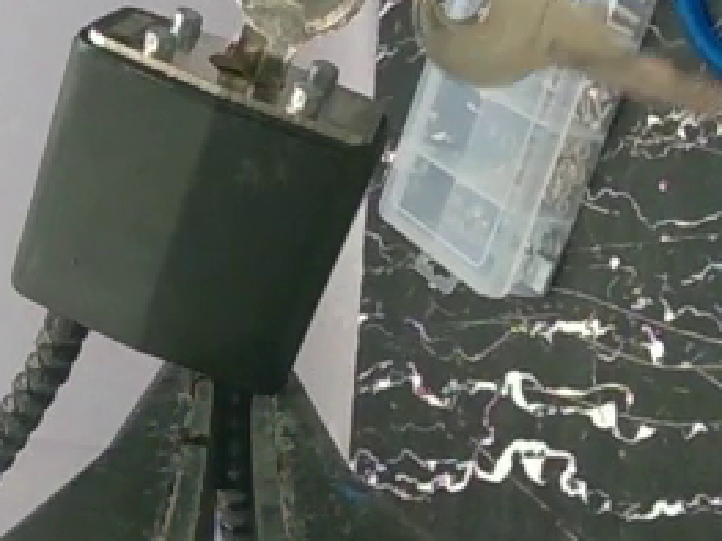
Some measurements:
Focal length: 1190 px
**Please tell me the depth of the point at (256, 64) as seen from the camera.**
0.121 meters

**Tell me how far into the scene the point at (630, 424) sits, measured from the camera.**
0.617 meters

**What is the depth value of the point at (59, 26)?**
0.772 meters

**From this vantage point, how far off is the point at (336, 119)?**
0.123 meters

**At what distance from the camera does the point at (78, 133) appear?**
0.120 meters

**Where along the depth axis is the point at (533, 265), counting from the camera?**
0.670 meters

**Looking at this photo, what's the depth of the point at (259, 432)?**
0.116 meters

